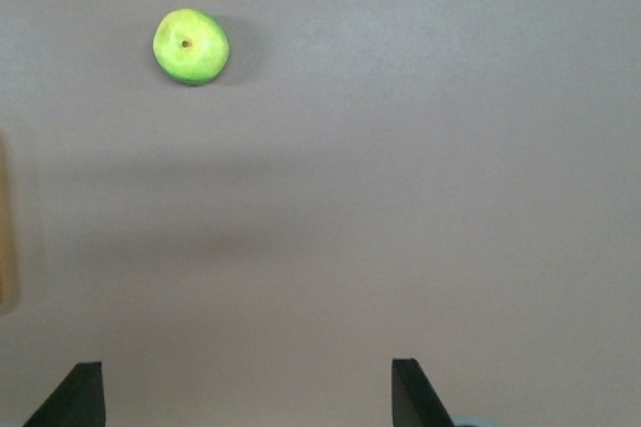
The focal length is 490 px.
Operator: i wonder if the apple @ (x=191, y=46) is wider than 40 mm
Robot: yes
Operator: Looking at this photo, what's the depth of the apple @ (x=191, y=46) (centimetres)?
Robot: Estimated at 52.1 cm.
